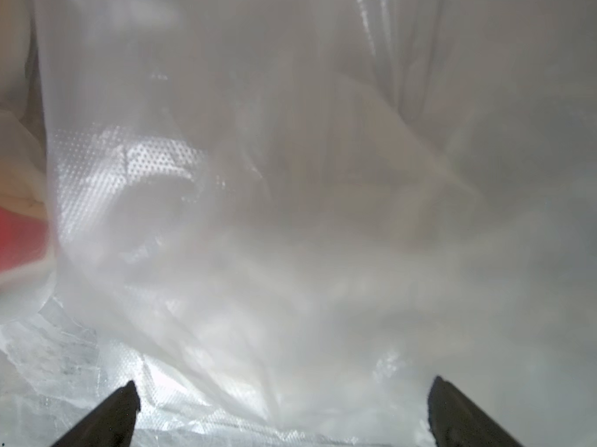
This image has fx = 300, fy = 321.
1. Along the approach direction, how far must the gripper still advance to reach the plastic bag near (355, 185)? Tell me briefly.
About 68 millimetres, forward only.
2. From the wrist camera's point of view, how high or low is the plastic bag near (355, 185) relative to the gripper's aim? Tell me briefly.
It's 46 millimetres up.
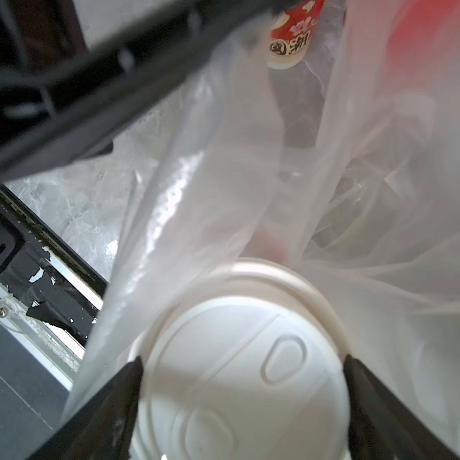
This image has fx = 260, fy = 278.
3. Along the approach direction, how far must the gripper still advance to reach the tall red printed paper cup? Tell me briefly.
About 214 millimetres, forward only.
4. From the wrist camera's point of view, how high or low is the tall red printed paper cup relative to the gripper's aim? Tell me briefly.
It's 131 millimetres up.
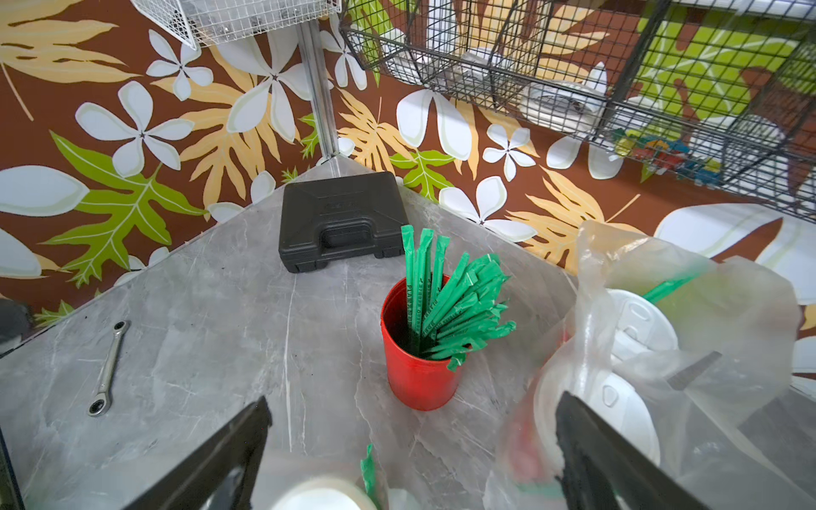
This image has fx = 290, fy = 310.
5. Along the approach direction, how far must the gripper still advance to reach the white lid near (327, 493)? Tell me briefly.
About 39 millimetres, forward only.
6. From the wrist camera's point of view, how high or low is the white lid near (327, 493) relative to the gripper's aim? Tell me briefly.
It's 126 millimetres down.
